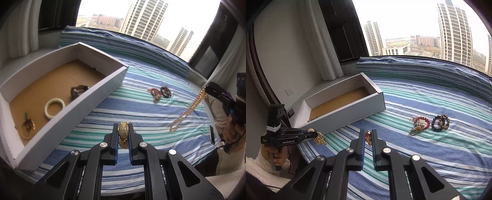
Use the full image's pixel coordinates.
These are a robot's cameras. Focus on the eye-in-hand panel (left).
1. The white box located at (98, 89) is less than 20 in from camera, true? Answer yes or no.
yes
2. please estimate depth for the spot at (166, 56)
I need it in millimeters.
662 mm
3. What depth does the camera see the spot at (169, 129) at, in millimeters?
343 mm
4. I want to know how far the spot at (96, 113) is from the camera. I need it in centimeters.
29.5 cm
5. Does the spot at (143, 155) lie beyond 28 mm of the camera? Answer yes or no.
yes
